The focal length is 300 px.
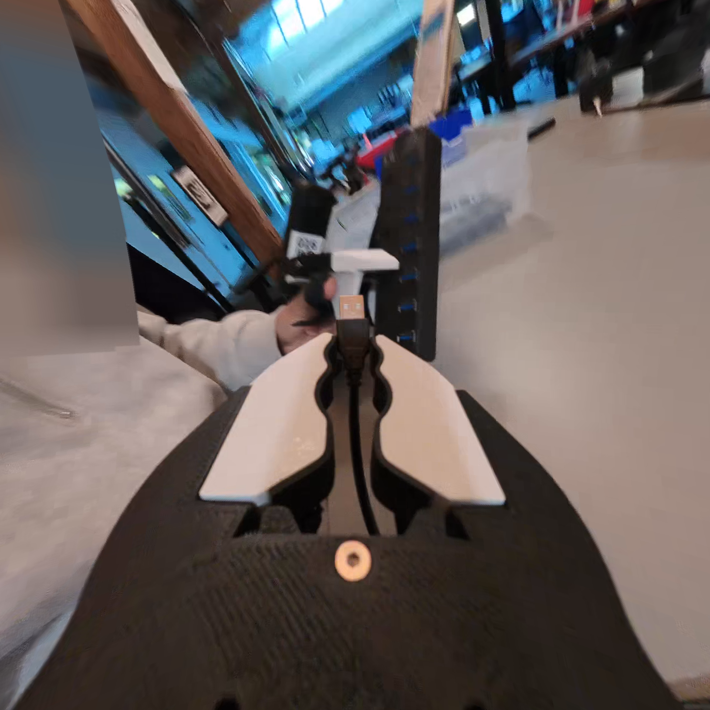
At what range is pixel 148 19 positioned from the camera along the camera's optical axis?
13.775 feet

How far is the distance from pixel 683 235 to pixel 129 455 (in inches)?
19.20

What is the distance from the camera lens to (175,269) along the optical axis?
418.9 centimetres

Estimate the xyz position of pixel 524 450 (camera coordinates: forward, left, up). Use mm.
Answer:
(76, -43, -24)

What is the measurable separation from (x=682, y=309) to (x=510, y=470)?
229 millimetres

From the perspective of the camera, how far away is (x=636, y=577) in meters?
0.125

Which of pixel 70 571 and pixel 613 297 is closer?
pixel 70 571

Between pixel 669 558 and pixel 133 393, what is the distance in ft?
1.241

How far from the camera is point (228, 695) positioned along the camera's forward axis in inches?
1.48

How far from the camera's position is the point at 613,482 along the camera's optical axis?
0.497ft

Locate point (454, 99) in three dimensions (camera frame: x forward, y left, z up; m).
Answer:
(3.283, -1.094, 2.819)

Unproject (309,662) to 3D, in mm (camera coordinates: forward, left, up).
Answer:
(40, 6, -41)

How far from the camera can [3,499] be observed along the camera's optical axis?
0.181 metres

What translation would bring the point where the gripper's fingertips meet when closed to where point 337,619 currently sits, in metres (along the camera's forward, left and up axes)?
(-0.102, 0.002, -0.046)

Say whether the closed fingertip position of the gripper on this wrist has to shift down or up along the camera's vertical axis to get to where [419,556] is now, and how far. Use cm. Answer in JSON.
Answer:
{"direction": "down", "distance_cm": 4.2}

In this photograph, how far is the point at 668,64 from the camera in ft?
1.466

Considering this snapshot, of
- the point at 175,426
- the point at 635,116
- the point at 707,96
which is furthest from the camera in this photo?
the point at 635,116

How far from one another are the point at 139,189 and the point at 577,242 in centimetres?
90.8

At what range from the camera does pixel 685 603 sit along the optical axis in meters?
0.114

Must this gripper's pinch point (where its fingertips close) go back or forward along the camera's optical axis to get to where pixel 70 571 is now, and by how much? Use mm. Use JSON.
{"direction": "forward", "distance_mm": 26}

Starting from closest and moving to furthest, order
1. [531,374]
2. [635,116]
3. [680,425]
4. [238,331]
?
1. [680,425]
2. [531,374]
3. [238,331]
4. [635,116]

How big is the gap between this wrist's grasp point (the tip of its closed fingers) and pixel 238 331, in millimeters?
260

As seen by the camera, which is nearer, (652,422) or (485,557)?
(485,557)

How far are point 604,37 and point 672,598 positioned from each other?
9.138 ft

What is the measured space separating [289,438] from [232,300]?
5.625 ft

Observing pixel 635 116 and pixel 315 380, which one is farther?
pixel 635 116

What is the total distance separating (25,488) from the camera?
0.191 meters
